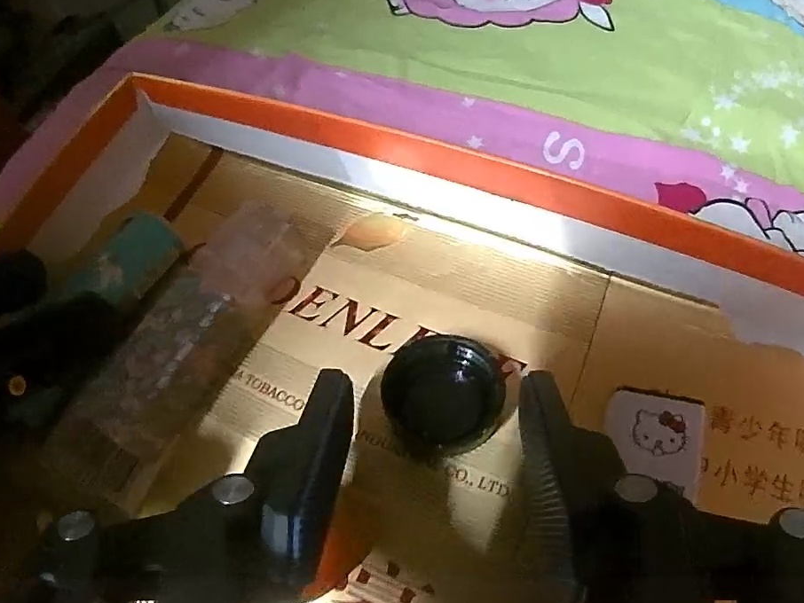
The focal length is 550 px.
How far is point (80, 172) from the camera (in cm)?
17.0
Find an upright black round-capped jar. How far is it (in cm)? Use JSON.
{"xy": [442, 399], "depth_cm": 13.0}
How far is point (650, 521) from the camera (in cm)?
6.9
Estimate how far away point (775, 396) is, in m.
0.130
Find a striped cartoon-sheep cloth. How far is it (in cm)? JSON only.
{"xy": [628, 62], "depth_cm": 21.8}
